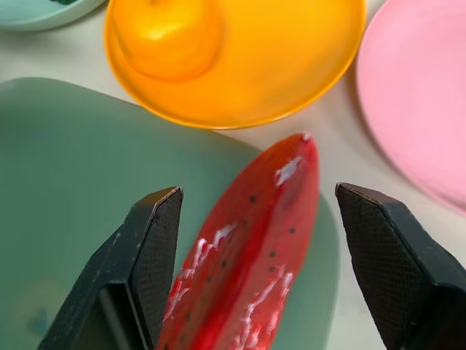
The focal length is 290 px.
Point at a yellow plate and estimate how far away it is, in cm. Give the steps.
Location: (282, 52)
Edge pixels: (110, 64), (349, 64)
Apparent span = 349 - 110 = 239 px
Real span ≈ 16.8 cm
Depth = focal length × real span / apparent span = 290 × 16.8 / 239 = 20.4 cm
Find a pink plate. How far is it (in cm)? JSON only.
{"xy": [411, 62], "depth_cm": 21.2}
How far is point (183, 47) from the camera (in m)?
0.196
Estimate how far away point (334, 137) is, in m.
0.205
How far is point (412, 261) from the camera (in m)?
0.062
